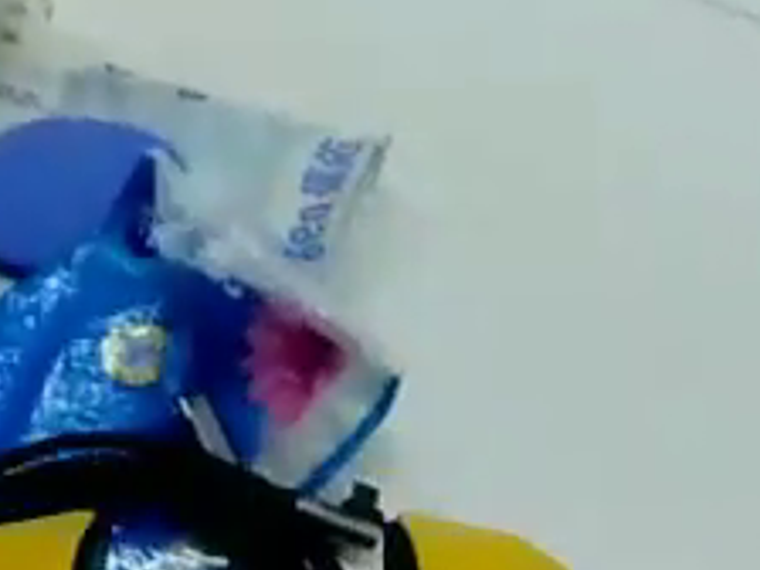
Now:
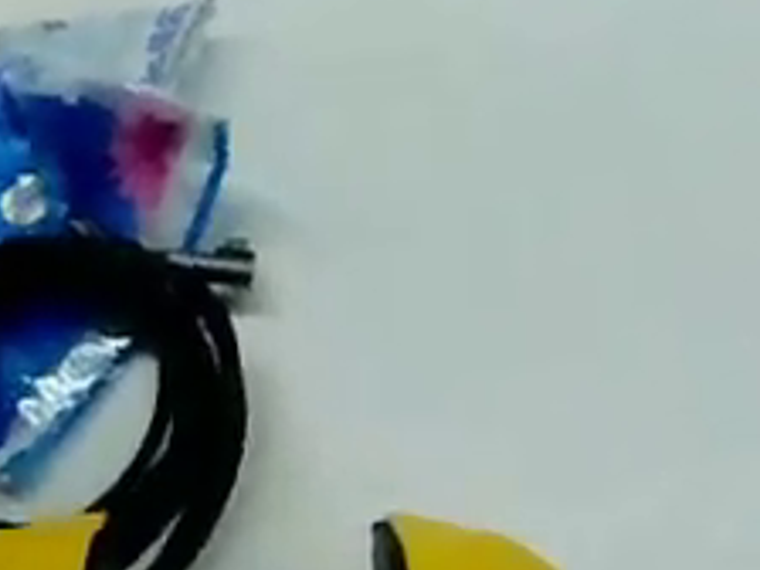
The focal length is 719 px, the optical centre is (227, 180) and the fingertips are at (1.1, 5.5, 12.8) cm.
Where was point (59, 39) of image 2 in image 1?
[194, 114]
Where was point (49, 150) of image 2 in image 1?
[181, 322]
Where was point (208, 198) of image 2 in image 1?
[355, 441]
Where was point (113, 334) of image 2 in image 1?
[209, 551]
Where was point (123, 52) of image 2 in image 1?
[272, 176]
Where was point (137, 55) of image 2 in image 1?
[289, 191]
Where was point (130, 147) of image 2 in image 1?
[273, 341]
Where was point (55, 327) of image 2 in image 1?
[147, 530]
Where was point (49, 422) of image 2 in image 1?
out of view
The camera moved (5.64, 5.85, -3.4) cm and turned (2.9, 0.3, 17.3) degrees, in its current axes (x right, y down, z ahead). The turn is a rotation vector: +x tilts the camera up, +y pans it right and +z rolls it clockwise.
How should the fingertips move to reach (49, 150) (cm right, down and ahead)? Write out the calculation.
In image 1: (181, 322)
Lens distortion: small
With the camera's turn undone = (181, 322) rotated by (-2.9, -0.3, -17.3) degrees = (227, 368)
Parallax in y = 368 − 150 = 218 px
Pixels from centre = 368 − 180 = 188 px
Depth = (focal length × move down − pixels from centre × move ahead) / parallax = (719 × 5.85 − 188 × (-3.4)) / 218 = (4206.15 − (-639.2)) / 218 = 4845.35 / 218 = 22.2 cm
Right of the camera = (x − centre x) × depth / focal length = (49 − 227) × 22.2 / 719 = -5.5 cm
Down from the camera = (y − centre y) × depth / focal length = (150 − 180) × 22.2 / 719 = -0.9 cm
From the fingertips = (right, down, depth) − fingertips = (-5.5, -0.9, 22.2) − (1.1, 5.5, 12.8) = (-6.6, -6.4, 9.4) cm
Would the fingertips close on that exact spot? no
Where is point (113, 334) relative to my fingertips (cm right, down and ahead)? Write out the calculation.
In image 1: (209, 551)
Lens distortion: too large to triangulate
Depth ≈ 19.7 cm
Right of the camera = (x − centre x) × depth / focal length = (113 − 227) × 19.7 / 719 = -3.1 cm
Down from the camera = (y − centre y) × depth / focal length = (334 − 180) × 19.7 / 719 = 4.2 cm
From the fingertips = (right, down, depth) − fingertips = (-3.1, 4.2, 19.7) − (1.1, 5.5, 12.8) = (-4.2, -1.3, 6.9) cm
Would the fingertips close on that exact spot? no
